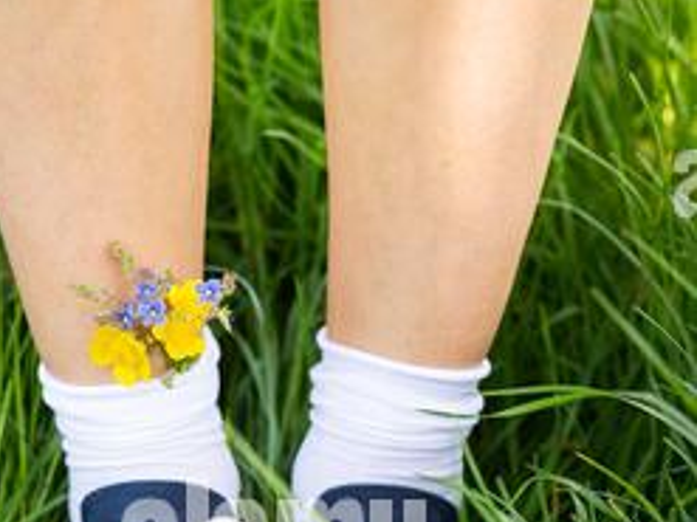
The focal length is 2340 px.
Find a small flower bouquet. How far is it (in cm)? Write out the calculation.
Pixel: (153, 320)
Opposite edges: (88, 345), (232, 292)
Size in the image = √((232 − 88)² + (345 − 292)²) = 153 px
Actual size ≈ 5.9 cm
Distance from the camera = focal length × actual size ÷ size in the image = 2340 × 5.9 ÷ 153 = 90.2 cm
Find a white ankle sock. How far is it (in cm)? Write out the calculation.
Pixel: (142, 433)
Opposite edges: (60, 435), (221, 427)
Size in the image = √((221 − 60)² + (435 − 427)²) = 161 px
Actual size ≈ 6.4 cm
Distance from the camera = focal length × actual size ÷ size in the image = 2340 × 6.4 ÷ 161 = 93.0 cm
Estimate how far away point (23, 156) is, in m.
0.871
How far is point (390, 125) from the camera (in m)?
0.890
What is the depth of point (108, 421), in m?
0.926
